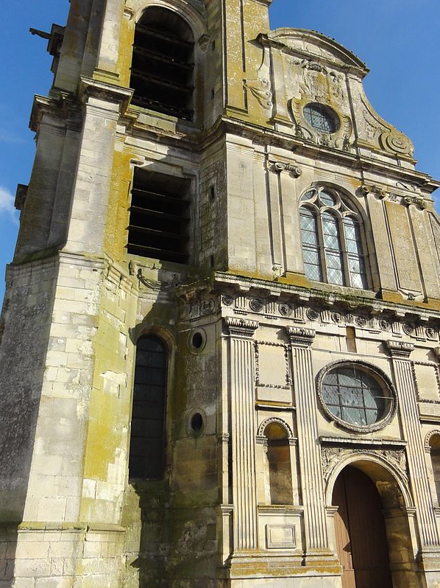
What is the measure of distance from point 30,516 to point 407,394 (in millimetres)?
8443

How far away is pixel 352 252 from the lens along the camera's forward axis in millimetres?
15954

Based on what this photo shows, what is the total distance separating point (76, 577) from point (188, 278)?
6538 millimetres

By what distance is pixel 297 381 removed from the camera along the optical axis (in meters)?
12.8

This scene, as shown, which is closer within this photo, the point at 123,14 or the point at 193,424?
the point at 193,424

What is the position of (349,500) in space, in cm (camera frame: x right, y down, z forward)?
(281, 445, 1328)

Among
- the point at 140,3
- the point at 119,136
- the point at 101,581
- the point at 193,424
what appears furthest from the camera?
the point at 140,3

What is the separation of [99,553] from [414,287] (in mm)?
10042

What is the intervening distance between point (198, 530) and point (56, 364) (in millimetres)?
4018

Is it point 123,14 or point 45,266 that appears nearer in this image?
point 45,266

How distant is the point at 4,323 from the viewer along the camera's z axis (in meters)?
12.5

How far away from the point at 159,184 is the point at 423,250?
7.48 meters

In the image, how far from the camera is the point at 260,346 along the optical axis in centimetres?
1275

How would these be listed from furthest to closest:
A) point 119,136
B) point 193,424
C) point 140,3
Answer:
point 140,3
point 119,136
point 193,424

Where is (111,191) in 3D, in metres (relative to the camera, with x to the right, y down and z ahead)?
(-2.54, -2.41, 14.05)

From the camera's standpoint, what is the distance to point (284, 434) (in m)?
12.3

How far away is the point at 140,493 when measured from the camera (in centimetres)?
1186

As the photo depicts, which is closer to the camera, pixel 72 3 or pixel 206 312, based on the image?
pixel 206 312

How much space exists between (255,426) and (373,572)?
4288 millimetres

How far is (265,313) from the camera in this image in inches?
514

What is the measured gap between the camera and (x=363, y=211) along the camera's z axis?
16.5 metres

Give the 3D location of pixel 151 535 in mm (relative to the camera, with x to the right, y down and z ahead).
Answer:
(-1272, 4506, 11656)

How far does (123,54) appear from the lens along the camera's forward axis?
16155 millimetres
